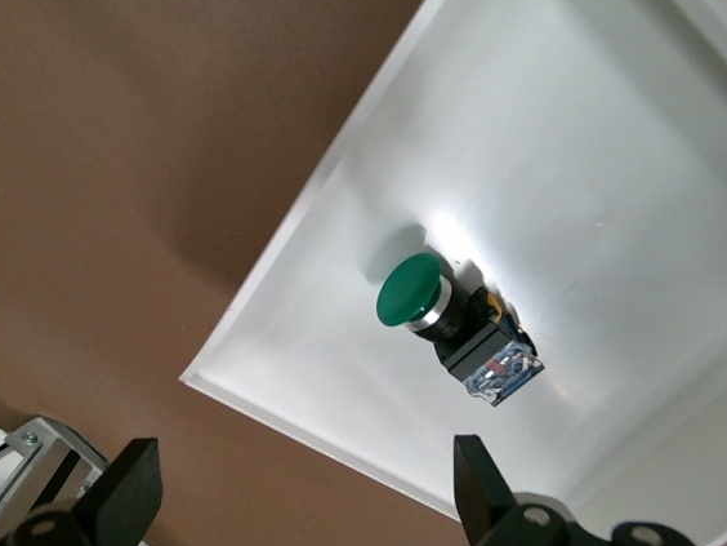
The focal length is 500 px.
[request] which way to nudge the arm for the green cap at column 409, row 292, left or right
[reply] right
[request] Determine the vertical component, in the gripper camera image, of the green cap at column 409, row 292's offset from the gripper's pointing line. Use mm.
[reply] up by 40 mm
[request] Tell me how much farther the gripper must advance to line up with the green cap at column 409, row 292. Use mm.
[reply] ~61 mm
